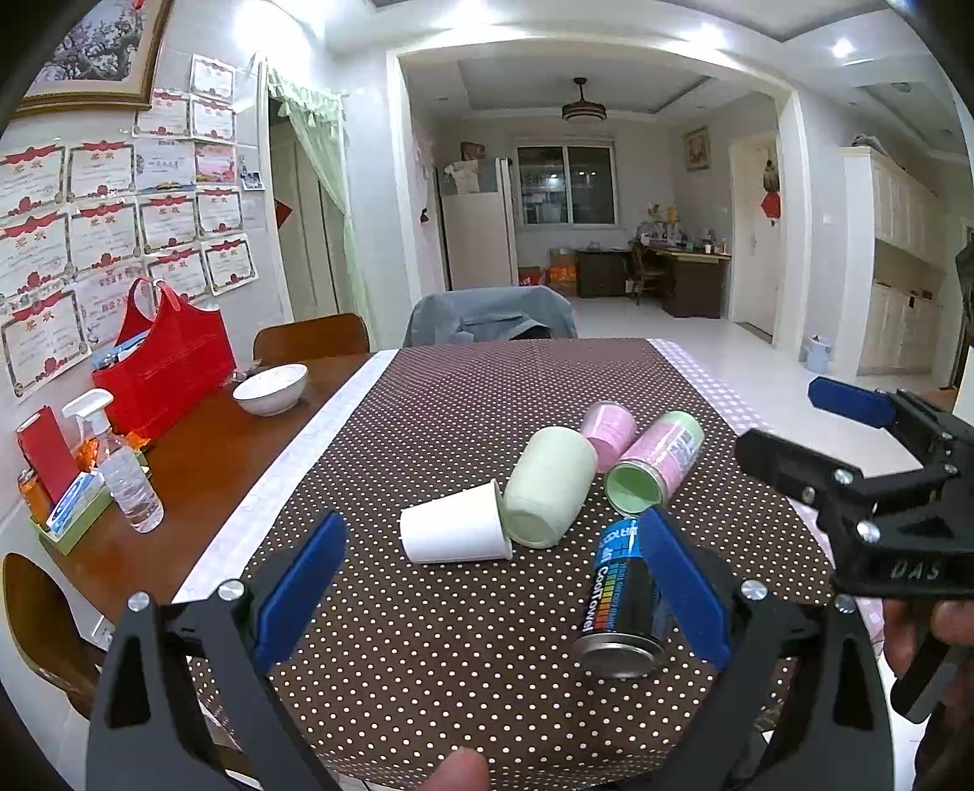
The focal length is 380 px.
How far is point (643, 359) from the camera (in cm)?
71.7
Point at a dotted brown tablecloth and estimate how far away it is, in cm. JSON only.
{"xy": [439, 414], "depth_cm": 58.2}
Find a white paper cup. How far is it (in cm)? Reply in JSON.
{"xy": [454, 533], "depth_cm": 29.1}
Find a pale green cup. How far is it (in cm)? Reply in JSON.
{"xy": [548, 487], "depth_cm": 31.4}
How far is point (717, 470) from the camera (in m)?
0.393
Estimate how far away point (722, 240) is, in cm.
330.6
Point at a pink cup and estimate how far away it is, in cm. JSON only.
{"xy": [606, 426], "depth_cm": 40.5}
